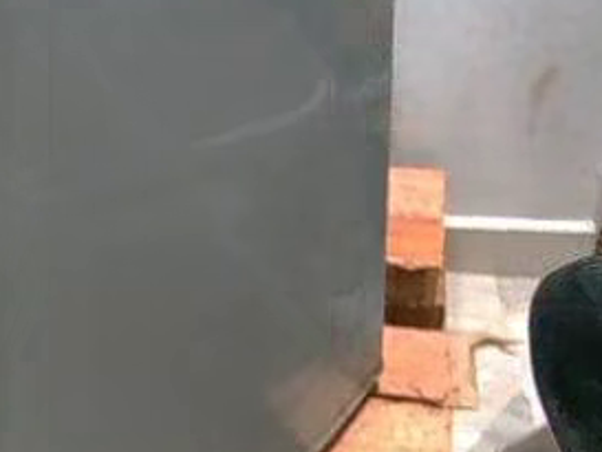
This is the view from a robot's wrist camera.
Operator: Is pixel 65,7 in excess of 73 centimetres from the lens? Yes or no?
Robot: No
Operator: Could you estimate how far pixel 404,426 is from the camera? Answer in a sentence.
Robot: It's 81.7 centimetres away.
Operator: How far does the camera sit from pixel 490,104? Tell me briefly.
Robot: 106.6 centimetres from the camera.
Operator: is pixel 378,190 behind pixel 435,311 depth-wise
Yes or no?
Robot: No
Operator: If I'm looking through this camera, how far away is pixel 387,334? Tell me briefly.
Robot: 89.9 centimetres from the camera.
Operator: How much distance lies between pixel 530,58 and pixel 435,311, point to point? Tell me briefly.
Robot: Around 30.0 centimetres, point to point.
